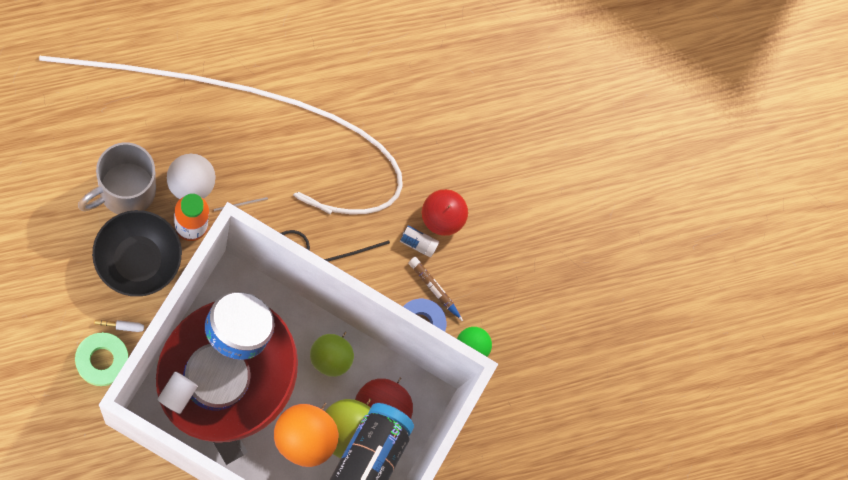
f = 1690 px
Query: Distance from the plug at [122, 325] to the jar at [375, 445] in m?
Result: Best guess: 0.41 metres.
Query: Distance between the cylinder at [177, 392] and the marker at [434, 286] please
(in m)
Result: Best guess: 0.42 metres.
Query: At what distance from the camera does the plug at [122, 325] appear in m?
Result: Roughly 2.30 metres.
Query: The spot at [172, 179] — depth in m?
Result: Maybe 2.31 metres.
